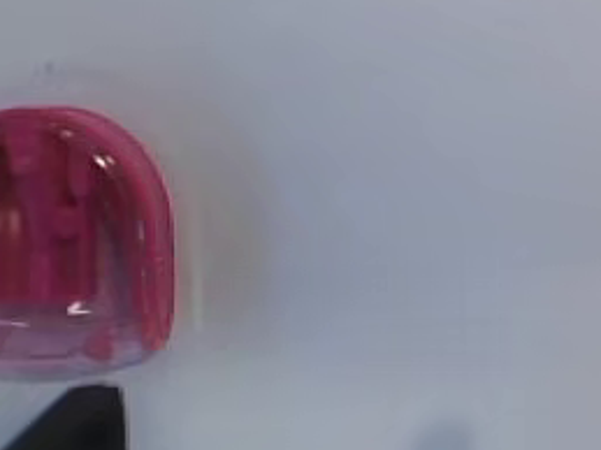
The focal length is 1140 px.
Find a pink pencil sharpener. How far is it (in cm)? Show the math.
Position in the image: (42, 223)
Edges: (41, 107), (41, 376)
Size in pixels = 376 − 107 = 269 px
Actual size ≈ 4.1 cm
Distance = focal length × actual size ÷ size in pixels = 1140 × 4.1 ÷ 269 = 17.4 cm
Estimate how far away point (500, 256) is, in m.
0.184
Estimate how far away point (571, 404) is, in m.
0.185
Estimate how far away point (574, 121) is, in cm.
18.2
